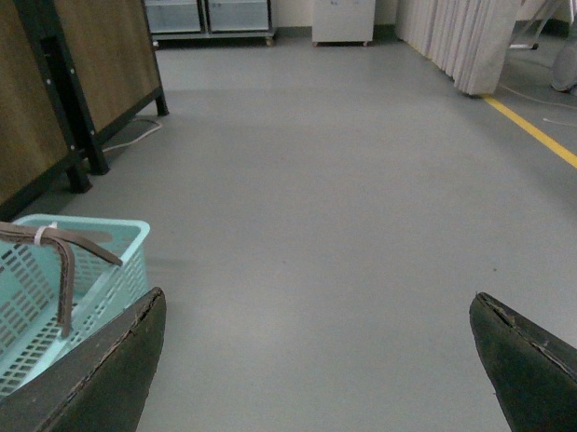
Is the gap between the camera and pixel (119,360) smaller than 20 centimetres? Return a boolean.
True
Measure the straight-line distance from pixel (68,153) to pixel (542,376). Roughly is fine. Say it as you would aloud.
One hundred thirty-nine centimetres
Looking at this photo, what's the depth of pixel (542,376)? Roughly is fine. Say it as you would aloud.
Seven centimetres
